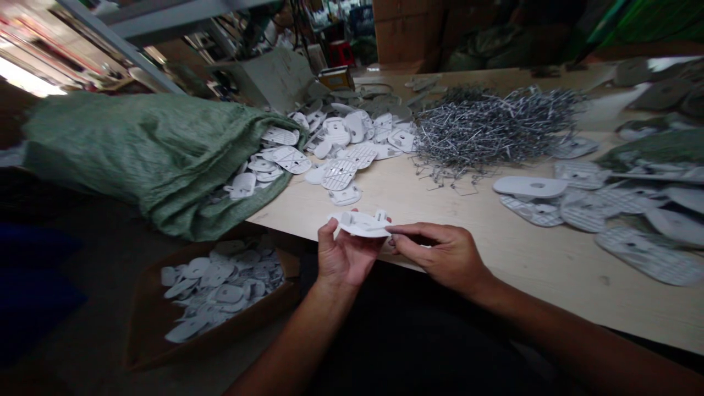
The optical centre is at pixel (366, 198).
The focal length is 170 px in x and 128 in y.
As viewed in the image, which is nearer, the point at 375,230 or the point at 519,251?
the point at 375,230

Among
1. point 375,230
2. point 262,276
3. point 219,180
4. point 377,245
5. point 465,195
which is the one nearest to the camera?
point 375,230

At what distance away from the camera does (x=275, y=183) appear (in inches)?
21.18

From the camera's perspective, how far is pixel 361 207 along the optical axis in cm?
45.3

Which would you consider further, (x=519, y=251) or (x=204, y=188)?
(x=204, y=188)

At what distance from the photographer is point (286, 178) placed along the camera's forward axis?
1.841 ft

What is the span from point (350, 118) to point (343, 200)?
0.391 metres

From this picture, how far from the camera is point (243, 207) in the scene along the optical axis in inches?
19.46

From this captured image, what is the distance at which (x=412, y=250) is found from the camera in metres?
0.212

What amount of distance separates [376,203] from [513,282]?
0.327 metres

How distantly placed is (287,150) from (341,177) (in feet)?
0.776

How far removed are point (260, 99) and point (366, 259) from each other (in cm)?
88.9

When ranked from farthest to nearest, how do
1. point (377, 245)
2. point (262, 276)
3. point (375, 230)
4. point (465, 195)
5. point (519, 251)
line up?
point (262, 276), point (465, 195), point (519, 251), point (377, 245), point (375, 230)

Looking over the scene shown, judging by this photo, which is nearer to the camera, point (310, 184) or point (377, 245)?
point (377, 245)

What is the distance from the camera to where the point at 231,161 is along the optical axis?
52.1 centimetres

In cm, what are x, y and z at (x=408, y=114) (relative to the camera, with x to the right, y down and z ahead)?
(15.2, -40.1, 62.9)

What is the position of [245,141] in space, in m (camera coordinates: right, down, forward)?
(-0.377, -0.236, 0.547)

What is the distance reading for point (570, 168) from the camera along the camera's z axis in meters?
0.428

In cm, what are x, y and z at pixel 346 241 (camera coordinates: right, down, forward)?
(-3.6, 10.2, 31.0)

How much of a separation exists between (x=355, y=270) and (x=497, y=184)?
1.356ft

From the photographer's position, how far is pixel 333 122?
1.985 ft

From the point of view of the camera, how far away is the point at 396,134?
57.0cm

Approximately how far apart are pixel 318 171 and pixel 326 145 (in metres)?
0.128
